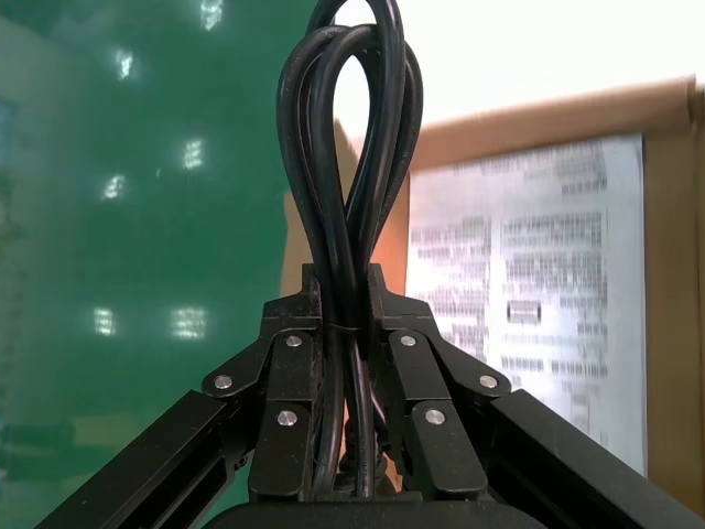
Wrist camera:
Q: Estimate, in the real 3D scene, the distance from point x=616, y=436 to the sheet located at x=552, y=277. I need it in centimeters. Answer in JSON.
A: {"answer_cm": 9.4}
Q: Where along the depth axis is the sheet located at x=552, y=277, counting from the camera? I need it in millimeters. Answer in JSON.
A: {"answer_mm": 299}
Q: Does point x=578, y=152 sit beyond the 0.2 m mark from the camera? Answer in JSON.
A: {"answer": true}
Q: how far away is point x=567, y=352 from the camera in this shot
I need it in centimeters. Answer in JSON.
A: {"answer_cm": 28.8}
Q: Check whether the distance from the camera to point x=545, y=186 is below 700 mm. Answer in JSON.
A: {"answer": true}
